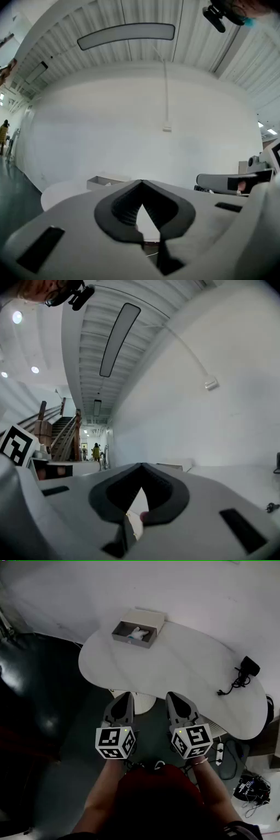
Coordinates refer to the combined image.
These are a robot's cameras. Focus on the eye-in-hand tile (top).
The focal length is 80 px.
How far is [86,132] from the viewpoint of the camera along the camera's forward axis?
34.46 inches

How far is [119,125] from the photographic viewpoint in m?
0.859

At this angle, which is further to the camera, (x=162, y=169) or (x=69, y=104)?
(x=69, y=104)

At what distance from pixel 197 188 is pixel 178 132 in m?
0.545

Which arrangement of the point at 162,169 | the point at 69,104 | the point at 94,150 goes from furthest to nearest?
the point at 69,104, the point at 94,150, the point at 162,169

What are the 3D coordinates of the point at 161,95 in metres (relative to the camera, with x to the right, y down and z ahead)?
(0.259, -0.543, 0.912)

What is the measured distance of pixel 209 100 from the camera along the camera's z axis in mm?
860

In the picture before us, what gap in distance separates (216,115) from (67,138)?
1.957 meters

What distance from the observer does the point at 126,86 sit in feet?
3.228

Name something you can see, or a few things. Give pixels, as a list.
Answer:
- ribbed ceiling (229, 71)
- long light panel (125, 34)

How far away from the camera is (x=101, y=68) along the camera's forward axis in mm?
1170

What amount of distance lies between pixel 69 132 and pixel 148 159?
41.33 inches

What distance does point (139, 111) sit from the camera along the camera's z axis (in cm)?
88.0

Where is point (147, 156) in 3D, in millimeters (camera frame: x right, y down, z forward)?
(69, 153, 767)

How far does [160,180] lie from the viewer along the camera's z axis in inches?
27.83

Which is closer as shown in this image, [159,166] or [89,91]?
[159,166]

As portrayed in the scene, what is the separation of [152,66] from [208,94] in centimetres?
95.6

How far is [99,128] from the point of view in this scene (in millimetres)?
872
